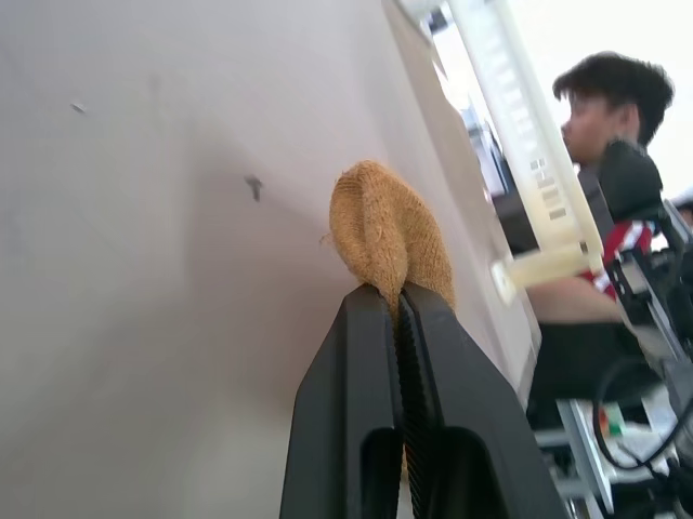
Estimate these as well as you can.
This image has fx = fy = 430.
Between the spot at pixel (420, 204) and the spot at pixel (518, 56), the lens is nearest to the spot at pixel (420, 204).
The distance separating the person at (606, 108) and the spot at pixel (221, 334) is roughly 42.2 inches.
Between the spot at pixel (492, 381) and the person at (606, 108), the greater distance from the camera belongs to the person at (606, 108).
Of the spot at pixel (221, 334) and the spot at pixel (496, 277), the one farther from the camera is the spot at pixel (496, 277).
From the lens, the spot at pixel (501, 120) is about 15.4 inches away.
The camera's distance to the spot at pixel (246, 267) comes out to 4.5 inches.
A string stretched from the spot at pixel (420, 204) to the spot at pixel (501, 120) would measure 13.1 inches.
